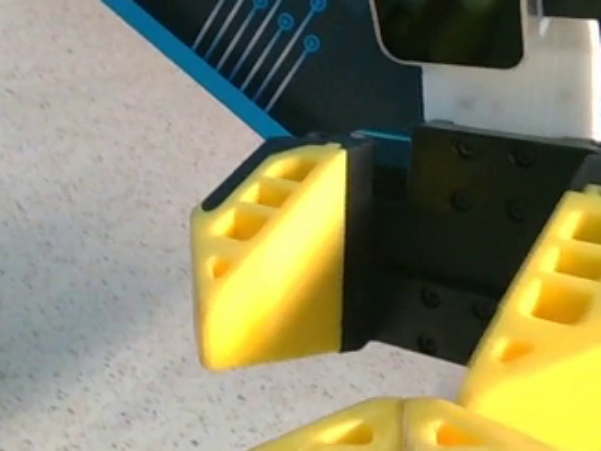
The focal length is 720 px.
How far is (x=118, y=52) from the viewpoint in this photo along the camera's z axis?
71.6 cm

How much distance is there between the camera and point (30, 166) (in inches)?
20.93

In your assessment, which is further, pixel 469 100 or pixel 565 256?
pixel 469 100

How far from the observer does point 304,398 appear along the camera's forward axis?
19.87 inches

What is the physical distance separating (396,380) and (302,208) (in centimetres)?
42.4

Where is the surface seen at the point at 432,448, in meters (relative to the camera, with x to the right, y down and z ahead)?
(0.014, 0.023, 0.076)

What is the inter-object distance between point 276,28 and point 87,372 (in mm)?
462

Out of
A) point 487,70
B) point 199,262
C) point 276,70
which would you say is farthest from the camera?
point 276,70

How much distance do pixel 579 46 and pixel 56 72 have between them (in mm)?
545

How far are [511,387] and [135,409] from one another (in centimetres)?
34.5

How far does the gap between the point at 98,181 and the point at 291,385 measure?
21.0 cm

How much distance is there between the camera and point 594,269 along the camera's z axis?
13.6cm

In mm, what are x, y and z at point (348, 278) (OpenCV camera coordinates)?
(14, 15, 201)

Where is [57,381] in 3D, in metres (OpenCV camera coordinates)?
(-0.131, 0.085, 0.417)

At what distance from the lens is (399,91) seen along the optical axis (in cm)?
73.8

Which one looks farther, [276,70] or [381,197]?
[276,70]

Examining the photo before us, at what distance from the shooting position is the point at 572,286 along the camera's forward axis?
13.1 cm

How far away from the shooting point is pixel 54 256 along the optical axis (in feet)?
1.578

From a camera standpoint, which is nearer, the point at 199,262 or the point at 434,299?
the point at 199,262

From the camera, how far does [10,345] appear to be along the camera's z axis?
419mm

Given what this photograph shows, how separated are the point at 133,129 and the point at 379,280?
46.1cm

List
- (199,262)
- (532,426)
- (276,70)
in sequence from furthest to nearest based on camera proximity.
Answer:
(276,70) → (199,262) → (532,426)

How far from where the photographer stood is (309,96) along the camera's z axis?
783 millimetres
